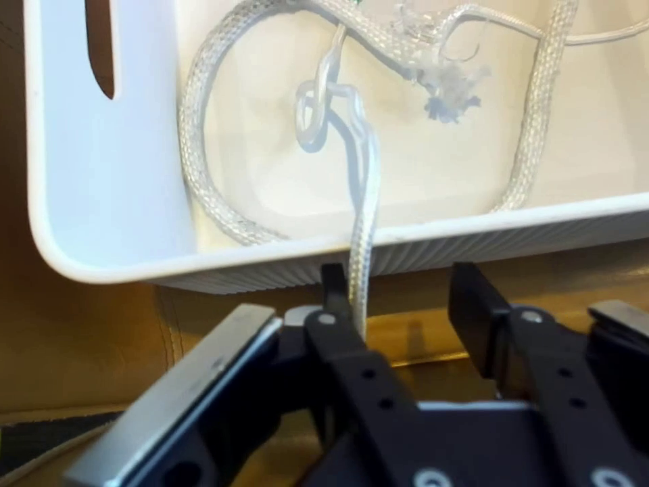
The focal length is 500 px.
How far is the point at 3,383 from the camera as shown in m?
0.20

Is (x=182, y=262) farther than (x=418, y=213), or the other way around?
(x=418, y=213)

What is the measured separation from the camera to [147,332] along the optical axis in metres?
0.28

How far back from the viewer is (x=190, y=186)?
0.32 meters

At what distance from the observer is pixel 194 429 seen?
0.294 feet

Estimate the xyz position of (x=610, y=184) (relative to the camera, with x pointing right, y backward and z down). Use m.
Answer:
(0.185, -0.324, -0.038)

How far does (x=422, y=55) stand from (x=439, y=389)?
22.3 centimetres

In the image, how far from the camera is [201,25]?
35.3cm

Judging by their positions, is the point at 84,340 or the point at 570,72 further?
the point at 570,72

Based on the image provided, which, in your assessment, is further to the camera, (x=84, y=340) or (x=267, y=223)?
(x=267, y=223)

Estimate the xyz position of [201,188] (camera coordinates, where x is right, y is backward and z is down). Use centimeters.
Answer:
(-8.0, -32.0, -3.6)

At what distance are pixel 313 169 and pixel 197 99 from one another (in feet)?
0.30

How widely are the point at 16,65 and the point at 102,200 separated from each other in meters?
0.10

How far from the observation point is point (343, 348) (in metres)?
0.11

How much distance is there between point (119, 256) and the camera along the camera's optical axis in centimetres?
20.9

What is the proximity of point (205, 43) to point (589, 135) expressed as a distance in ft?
0.88

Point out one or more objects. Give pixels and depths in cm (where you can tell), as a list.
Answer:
- white box (560, 212): 16.2 cm
- white cord (360, 271)
- thick rope (197, 128)

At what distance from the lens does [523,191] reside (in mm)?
322
